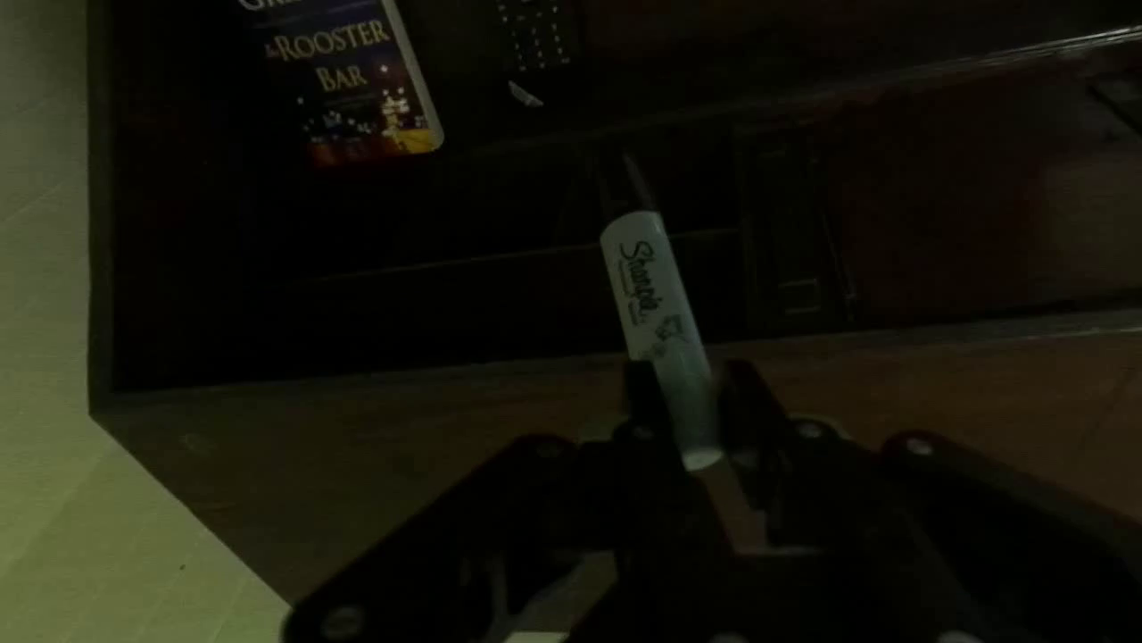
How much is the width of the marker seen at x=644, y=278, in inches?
0.8
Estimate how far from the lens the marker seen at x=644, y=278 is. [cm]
19.4
